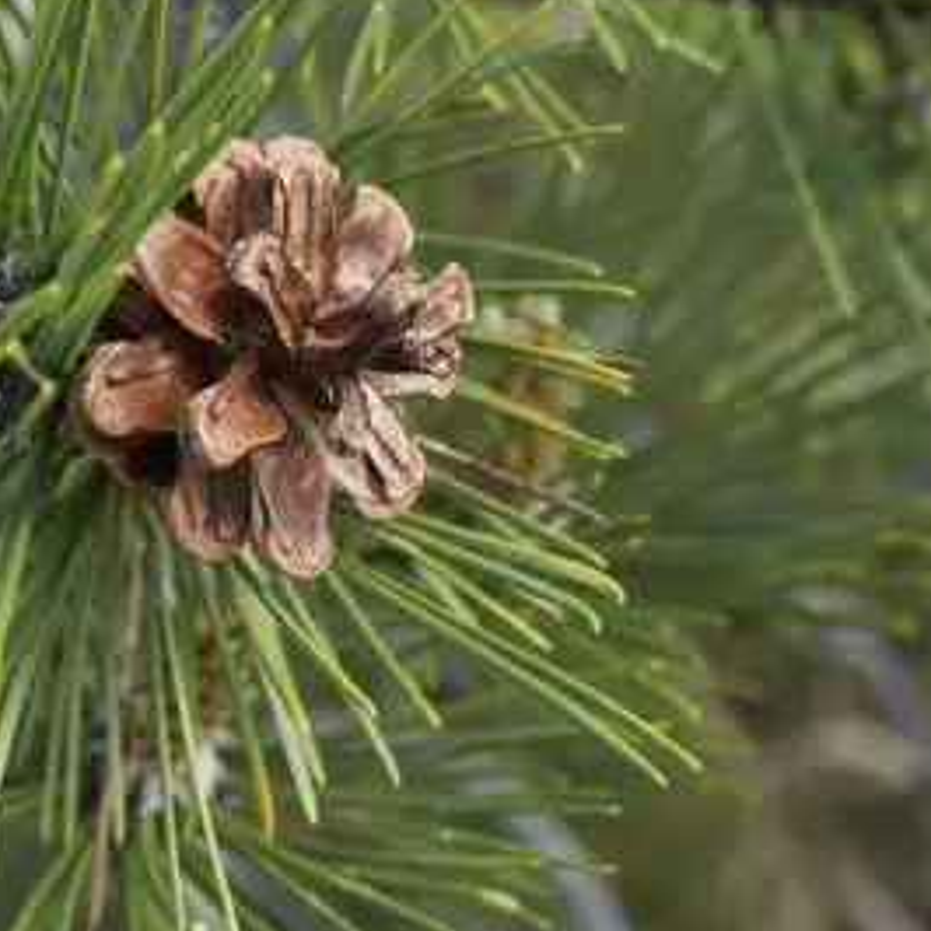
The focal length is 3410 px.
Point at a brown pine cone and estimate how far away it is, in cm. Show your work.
Location: (271, 358)
Opposite edges: (211, 558), (330, 166)
Size in the image = sqrt((330 - 211)^2 + (558 - 166)^2) = 410 px
Physical size: about 4.6 cm
Distance = focal length * physical size / size in the image = 3410 * 4.6 / 410 = 38.3 cm
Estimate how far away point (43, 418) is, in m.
0.401
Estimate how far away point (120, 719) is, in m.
0.440
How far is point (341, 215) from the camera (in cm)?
38.6
